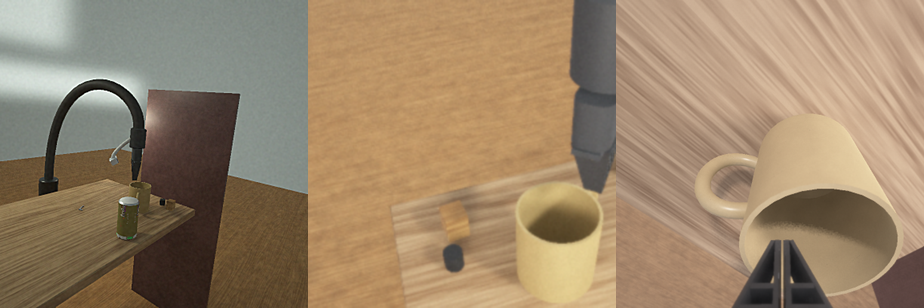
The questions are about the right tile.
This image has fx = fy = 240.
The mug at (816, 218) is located 12.1 centimeters from the end effector's fingertips.
